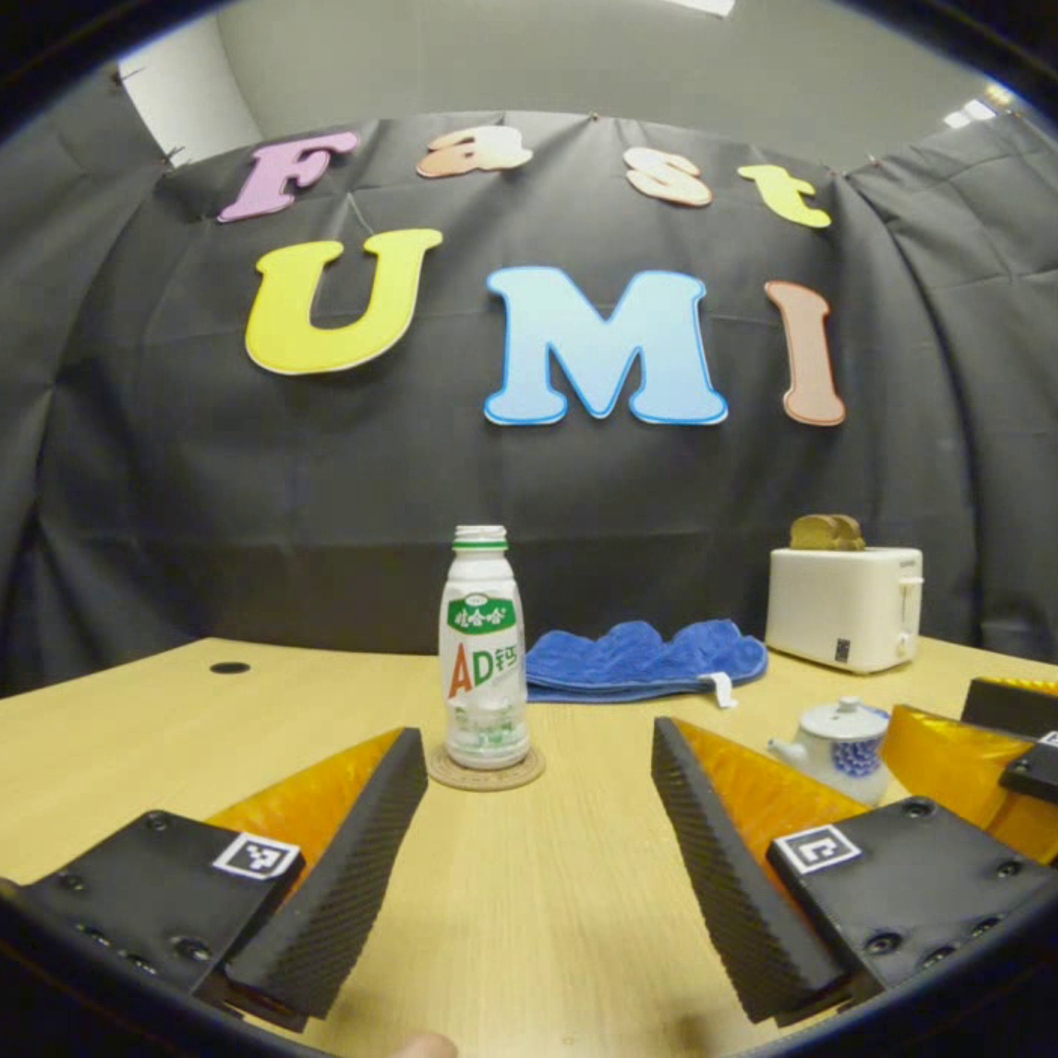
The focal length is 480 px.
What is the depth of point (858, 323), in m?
0.68
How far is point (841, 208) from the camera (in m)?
0.69
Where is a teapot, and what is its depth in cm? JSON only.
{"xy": [838, 745], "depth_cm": 19.0}
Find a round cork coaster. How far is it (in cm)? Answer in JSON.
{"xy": [484, 779], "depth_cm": 28.9}
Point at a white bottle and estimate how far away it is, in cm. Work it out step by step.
Pixel: (481, 651)
Edge pixels: (441, 658), (525, 652)
Size in the image = sqrt((525 - 441)**2 + (658 - 652)**2) = 84 px
Actual size ~ 5.7 cm
Distance = focal length * actual size / size in the image = 480 * 5.7 / 84 = 32.6 cm
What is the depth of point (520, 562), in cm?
64.6
